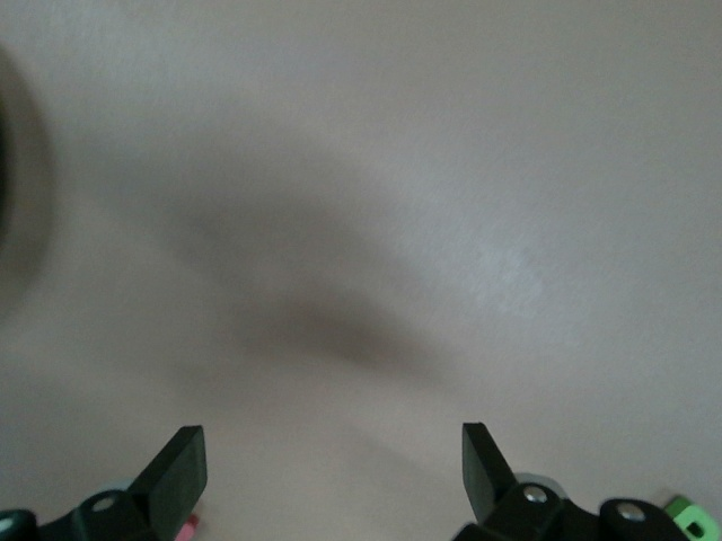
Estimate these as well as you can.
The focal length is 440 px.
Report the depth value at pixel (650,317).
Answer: 0.218m.
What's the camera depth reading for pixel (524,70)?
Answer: 0.206m.
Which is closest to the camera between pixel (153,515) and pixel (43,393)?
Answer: Pixel (153,515).
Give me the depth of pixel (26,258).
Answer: 0.221m.
